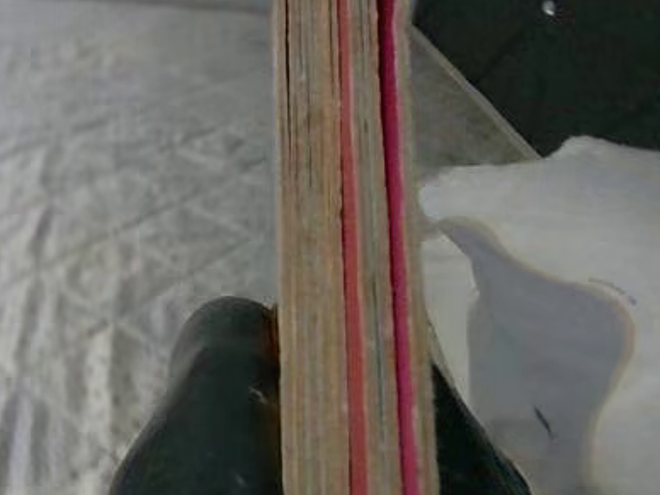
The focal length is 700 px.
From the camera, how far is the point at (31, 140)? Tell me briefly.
It's about 31.2 in away.

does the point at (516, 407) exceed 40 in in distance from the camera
no

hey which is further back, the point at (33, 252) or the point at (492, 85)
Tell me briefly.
That would be the point at (492, 85).

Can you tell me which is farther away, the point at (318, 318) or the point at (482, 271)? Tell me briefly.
The point at (482, 271) sits farther back.

